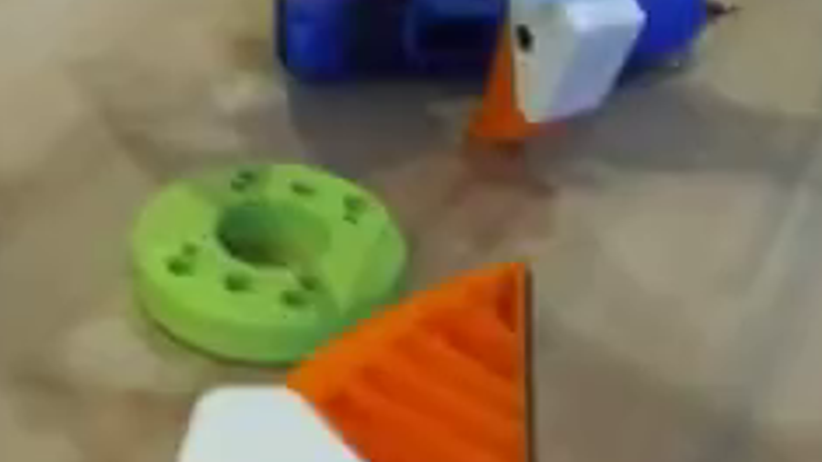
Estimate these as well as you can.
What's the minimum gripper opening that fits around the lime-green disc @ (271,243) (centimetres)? 8.5 cm
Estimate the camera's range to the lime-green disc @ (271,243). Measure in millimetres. 438 mm
